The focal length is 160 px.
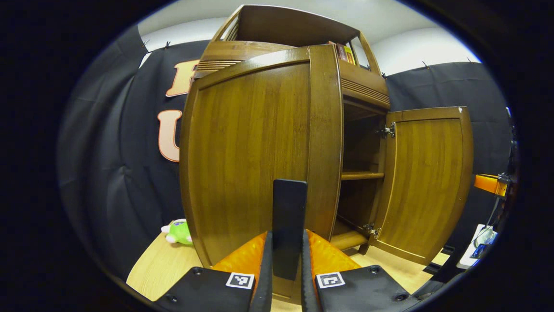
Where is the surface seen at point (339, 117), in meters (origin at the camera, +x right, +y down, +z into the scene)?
(0.062, -0.044, 0.142)

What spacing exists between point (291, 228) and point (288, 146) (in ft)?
0.328

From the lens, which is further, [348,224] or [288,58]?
[348,224]

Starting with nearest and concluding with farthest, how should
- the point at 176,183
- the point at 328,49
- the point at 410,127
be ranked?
the point at 328,49 < the point at 410,127 < the point at 176,183

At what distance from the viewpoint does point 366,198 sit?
0.462 metres

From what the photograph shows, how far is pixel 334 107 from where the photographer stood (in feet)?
0.470

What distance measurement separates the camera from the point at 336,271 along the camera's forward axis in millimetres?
64

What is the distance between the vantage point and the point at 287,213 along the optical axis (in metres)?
0.126

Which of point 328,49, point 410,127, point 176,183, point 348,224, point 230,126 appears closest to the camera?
point 328,49

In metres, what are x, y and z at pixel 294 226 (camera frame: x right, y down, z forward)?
(0.015, 0.070, 0.122)

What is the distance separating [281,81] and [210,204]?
0.236m

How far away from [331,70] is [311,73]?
0.078ft

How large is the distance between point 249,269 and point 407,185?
457 millimetres

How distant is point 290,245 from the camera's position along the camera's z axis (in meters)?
0.120

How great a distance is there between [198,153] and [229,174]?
8.2 centimetres

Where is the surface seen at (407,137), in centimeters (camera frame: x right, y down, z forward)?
(37.3, -6.5, 32.7)

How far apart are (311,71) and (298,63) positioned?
0.092 ft

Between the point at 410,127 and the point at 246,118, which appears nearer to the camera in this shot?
the point at 246,118

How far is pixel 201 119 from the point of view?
243 millimetres

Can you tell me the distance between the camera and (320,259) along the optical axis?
0.270 ft

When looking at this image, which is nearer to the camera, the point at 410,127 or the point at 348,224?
the point at 410,127

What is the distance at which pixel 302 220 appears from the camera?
120 millimetres

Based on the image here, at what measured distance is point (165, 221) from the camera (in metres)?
0.697
